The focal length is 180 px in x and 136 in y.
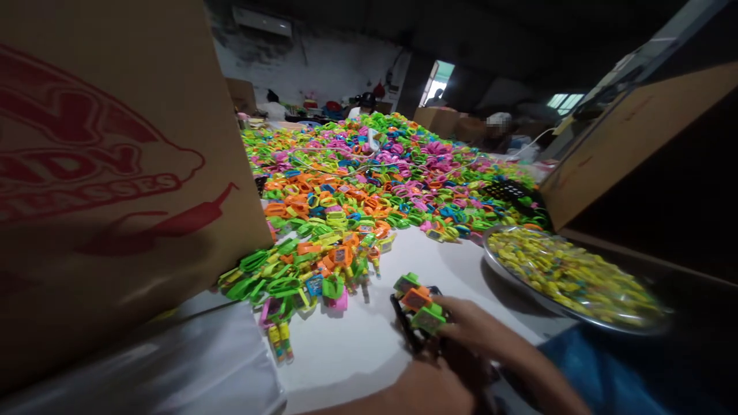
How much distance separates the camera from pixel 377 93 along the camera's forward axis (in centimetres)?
584.1

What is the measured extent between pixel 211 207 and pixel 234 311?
0.253 metres

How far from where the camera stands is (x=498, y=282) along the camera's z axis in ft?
1.564

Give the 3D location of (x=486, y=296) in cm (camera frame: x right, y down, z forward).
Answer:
(29.9, 28.3, 44.0)

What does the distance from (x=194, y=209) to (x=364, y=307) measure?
0.383m

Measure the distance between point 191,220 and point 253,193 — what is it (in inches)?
3.96

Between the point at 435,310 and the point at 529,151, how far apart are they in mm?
3755

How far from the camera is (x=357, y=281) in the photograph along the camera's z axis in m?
0.416

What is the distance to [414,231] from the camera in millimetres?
642

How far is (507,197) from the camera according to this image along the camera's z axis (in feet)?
2.736

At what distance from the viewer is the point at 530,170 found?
115.2 centimetres

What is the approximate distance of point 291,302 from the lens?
0.359m

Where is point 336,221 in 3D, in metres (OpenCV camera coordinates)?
(-0.080, 0.055, 0.553)

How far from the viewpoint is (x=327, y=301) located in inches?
14.37

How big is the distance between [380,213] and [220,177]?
50.1 centimetres

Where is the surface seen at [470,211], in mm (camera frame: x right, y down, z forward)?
(422, 19, 711)

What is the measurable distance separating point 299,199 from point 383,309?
485 mm

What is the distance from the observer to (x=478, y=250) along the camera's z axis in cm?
58.6
